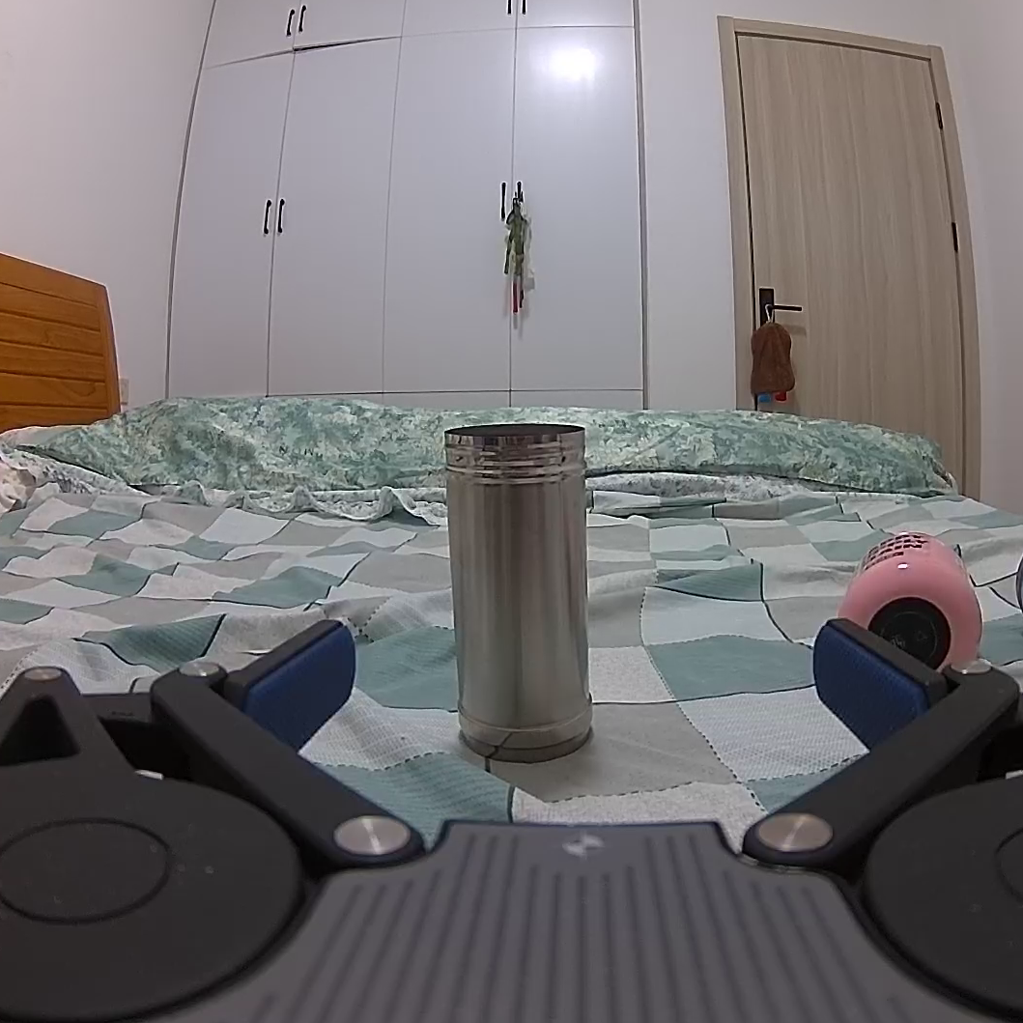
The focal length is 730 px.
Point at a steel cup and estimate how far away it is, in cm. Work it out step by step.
Position in the image: (518, 591)
Opposite edges: (452, 594), (586, 590)
Span in the image = sqrt((586 - 452)**2 + (594 - 590)**2) = 134 px
True span ~ 6.0 cm
Distance from the camera = focal length * true span / span in the image = 730 * 6.0 / 134 = 32.7 cm
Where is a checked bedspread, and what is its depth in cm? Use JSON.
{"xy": [687, 654], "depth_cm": 44.3}
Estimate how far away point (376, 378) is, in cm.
235.4
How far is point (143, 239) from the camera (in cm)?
213.2
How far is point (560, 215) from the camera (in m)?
2.35
